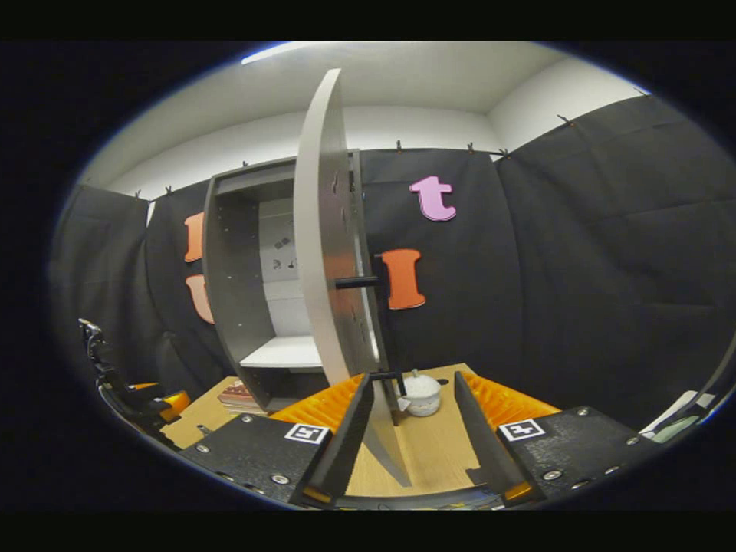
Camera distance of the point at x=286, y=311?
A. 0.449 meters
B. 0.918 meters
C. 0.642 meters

B

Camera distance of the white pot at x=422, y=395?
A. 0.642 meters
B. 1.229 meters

A

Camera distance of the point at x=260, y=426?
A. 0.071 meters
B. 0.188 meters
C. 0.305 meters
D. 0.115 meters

A

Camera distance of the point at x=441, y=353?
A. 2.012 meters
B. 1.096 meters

B

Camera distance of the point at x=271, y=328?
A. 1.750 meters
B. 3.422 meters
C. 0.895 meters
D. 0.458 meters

C

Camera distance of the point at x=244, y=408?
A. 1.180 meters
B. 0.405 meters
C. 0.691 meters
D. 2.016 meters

C

